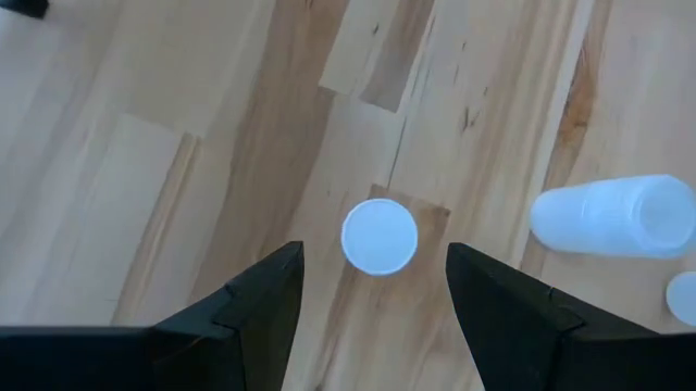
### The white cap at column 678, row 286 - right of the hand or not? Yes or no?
Yes.

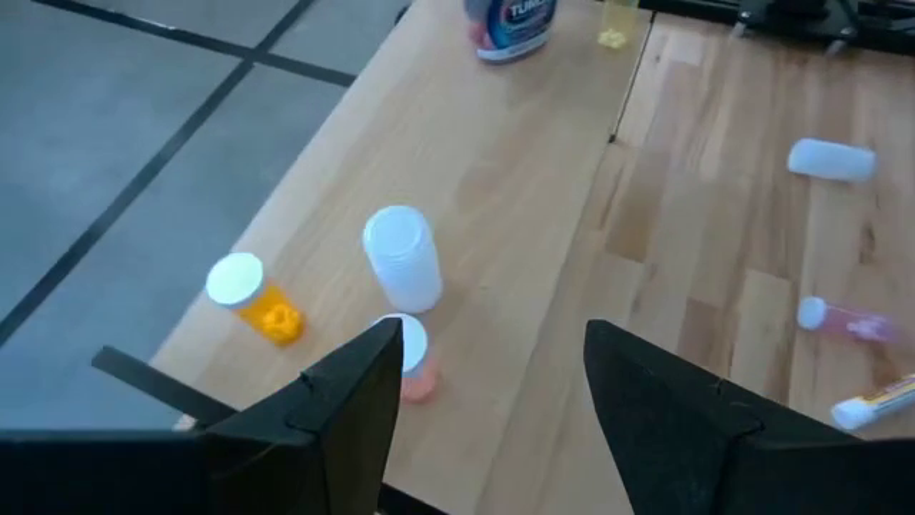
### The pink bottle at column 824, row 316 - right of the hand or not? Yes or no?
Yes.

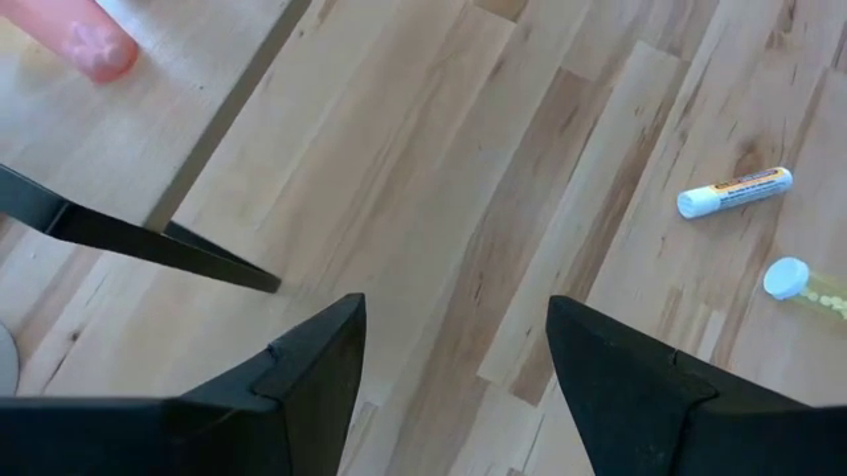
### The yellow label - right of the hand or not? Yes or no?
Yes.

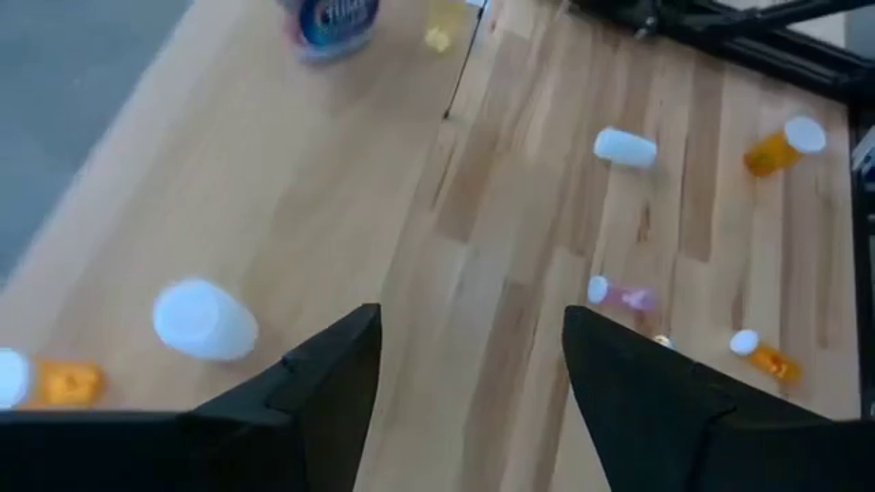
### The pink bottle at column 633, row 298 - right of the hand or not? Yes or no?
Yes.

